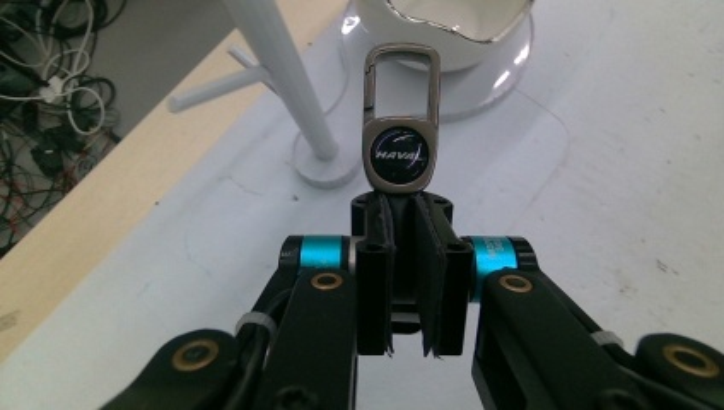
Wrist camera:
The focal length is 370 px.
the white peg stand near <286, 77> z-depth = 7.5 in
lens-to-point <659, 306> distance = 10.4 in
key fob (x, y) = <400, 128>
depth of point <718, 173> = 11.2 in
